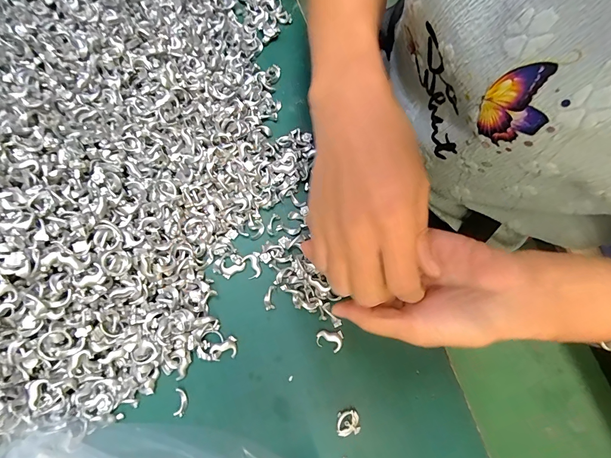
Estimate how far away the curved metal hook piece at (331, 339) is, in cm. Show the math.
Endpoints: (315, 341), (343, 341)
Actual size ≈ 2.1 cm
Size in the image = 343 - 315 = 28 px
Focal length ≈ 340 px
Depth = focal length * actual size / size in the image = 340 * 2.1 / 28 = 25.5 cm
